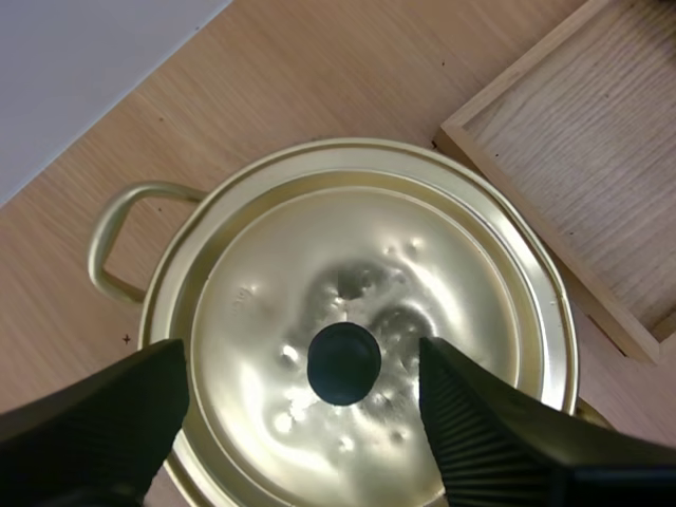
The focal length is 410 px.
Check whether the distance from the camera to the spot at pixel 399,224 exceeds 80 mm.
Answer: yes
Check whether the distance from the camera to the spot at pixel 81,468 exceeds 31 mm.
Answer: yes
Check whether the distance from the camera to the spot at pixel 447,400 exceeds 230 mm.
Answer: no
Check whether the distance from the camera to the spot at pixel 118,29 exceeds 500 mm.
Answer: no
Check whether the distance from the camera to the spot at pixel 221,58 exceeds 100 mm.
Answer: yes
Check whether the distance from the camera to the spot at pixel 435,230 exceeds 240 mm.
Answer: no
